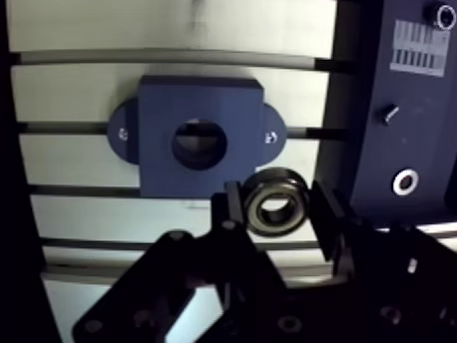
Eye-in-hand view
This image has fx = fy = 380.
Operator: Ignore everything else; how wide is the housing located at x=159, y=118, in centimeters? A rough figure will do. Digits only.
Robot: 8
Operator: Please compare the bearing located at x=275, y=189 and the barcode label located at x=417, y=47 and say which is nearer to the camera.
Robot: bearing
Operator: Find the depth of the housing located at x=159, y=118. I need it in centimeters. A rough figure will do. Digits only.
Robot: 23
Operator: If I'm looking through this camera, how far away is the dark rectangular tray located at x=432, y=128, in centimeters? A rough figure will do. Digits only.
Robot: 26
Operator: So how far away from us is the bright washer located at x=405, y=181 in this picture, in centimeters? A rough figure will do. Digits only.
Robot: 28
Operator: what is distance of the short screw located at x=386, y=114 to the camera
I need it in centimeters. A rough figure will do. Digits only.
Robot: 25
